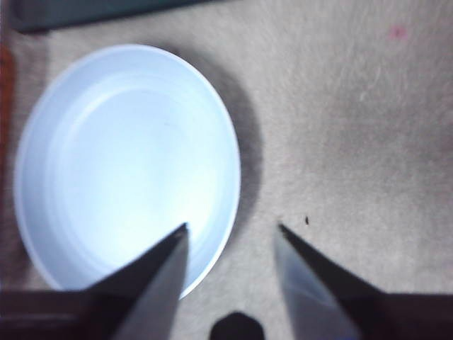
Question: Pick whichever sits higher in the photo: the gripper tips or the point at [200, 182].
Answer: The point at [200, 182].

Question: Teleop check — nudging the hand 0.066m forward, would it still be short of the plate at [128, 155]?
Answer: Yes.

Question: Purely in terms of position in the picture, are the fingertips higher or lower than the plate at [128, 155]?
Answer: Lower.

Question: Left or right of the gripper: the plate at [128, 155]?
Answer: Left.

